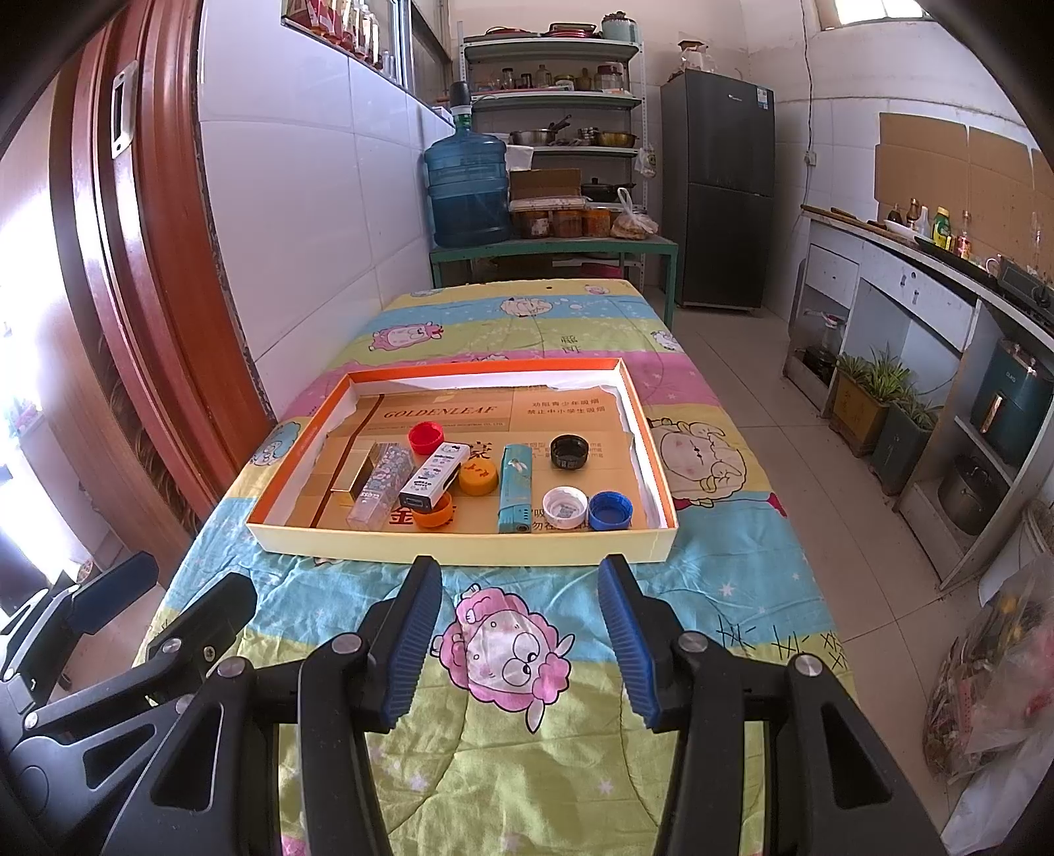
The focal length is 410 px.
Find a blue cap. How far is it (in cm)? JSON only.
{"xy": [609, 509], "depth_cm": 27.4}
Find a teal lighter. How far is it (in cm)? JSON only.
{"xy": [514, 506], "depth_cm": 27.4}
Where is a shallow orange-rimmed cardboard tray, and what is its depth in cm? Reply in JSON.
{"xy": [294, 509], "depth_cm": 29.8}
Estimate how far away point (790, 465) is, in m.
1.054
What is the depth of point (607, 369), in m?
0.401
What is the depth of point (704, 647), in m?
0.071
